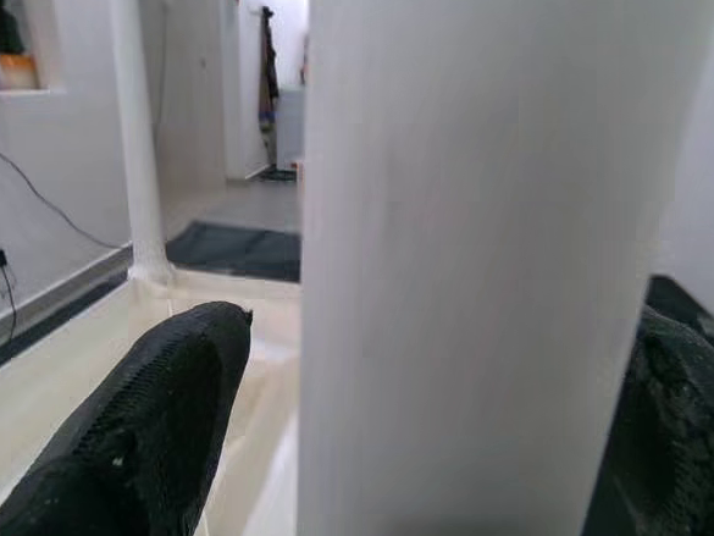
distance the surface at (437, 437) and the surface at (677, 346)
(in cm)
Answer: 3.7
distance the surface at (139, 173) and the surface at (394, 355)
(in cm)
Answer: 57.1
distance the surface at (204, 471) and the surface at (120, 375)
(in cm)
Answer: 2.2
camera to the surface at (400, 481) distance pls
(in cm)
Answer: 6.7
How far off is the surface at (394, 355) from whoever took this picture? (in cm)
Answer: 6.5
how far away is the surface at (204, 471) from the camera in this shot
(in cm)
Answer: 8.0
